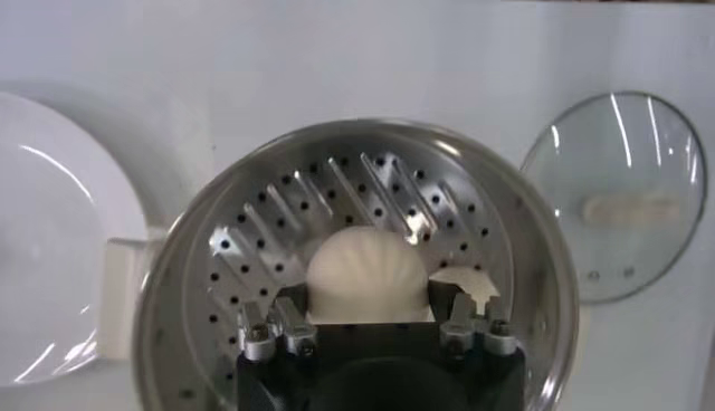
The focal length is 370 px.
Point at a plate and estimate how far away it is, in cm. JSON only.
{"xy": [70, 207], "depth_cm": 39.5}
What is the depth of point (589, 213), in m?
0.492
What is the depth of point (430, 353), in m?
0.148
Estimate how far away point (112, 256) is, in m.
0.232
